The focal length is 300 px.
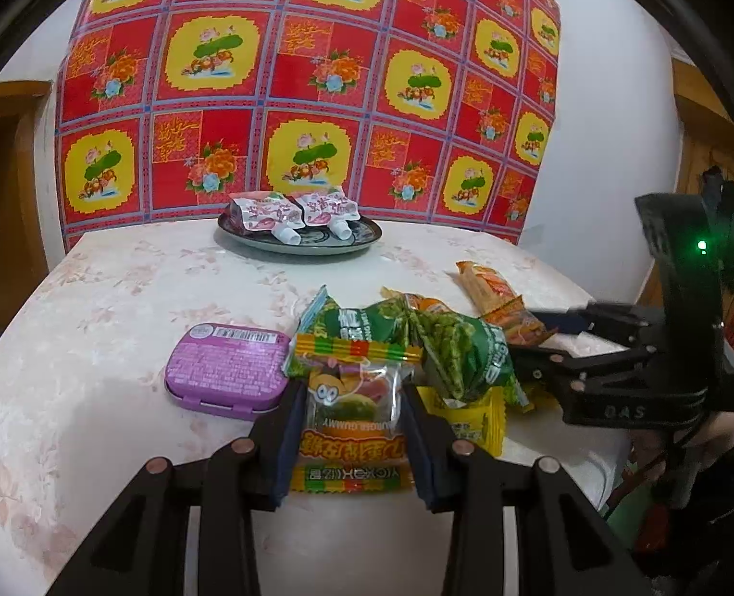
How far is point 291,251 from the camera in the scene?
238mm

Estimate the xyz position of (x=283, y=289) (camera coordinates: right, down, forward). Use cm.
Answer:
(-6.0, -0.6, 20.8)

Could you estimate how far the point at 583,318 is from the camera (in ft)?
0.552

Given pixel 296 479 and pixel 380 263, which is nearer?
pixel 296 479

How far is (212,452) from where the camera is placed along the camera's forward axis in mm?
91

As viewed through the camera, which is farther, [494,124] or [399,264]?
[494,124]

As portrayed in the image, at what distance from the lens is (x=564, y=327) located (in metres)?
0.181

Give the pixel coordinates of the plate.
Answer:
[362, 239]

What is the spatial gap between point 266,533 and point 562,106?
810 millimetres

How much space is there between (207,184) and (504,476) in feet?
1.323

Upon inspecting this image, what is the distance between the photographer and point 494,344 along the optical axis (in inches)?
4.82

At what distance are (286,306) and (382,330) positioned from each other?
84 millimetres

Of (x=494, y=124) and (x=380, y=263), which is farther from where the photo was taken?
(x=494, y=124)

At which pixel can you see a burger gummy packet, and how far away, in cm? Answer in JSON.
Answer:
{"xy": [350, 419], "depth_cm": 9.7}

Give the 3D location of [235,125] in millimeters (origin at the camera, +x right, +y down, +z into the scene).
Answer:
(-158, -218, 294)

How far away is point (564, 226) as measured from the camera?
0.680 metres

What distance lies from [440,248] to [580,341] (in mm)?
202

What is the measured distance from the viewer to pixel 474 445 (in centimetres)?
7.3

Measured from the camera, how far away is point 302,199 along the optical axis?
32.4cm
